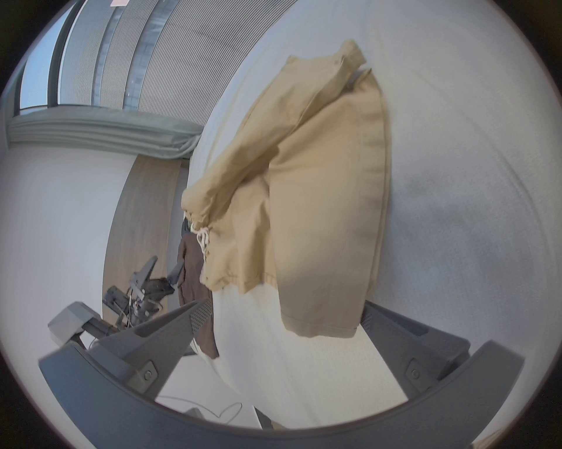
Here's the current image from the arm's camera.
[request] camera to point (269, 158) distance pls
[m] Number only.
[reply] 0.181
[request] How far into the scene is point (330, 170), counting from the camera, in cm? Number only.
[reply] 12.5
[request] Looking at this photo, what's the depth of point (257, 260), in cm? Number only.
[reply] 18.9
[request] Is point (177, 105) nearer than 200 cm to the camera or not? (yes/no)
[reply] Yes.
